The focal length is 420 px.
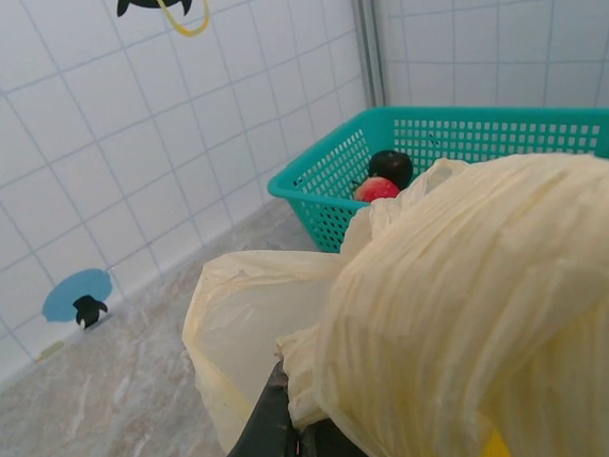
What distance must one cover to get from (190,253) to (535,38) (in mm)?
598

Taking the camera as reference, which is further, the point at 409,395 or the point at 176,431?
the point at 176,431

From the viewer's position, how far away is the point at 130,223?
1.847 feet

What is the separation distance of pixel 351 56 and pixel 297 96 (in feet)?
0.510

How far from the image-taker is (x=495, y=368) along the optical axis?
65 millimetres

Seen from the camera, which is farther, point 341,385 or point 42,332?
point 42,332

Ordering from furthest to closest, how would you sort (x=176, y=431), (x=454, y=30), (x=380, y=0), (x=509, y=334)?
(x=380, y=0) > (x=454, y=30) > (x=176, y=431) > (x=509, y=334)

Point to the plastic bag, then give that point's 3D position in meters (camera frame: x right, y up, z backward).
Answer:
(485, 300), at (0.028, -0.011, -0.066)

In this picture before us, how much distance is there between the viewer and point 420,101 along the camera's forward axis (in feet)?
2.605

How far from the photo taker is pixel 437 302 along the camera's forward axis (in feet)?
0.222

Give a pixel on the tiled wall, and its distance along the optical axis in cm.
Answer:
(113,120), 51.6 cm

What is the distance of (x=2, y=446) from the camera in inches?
15.39

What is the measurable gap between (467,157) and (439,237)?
0.549m

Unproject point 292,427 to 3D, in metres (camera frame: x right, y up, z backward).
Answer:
(-0.002, -0.032, -0.066)

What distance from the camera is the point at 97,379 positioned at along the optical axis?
1.438 ft

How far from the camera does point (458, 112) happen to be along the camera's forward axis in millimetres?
562

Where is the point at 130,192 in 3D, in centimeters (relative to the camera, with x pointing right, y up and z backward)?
(-23.3, 4.8, -55.3)

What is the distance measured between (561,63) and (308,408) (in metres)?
0.703

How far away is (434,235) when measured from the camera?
75 mm
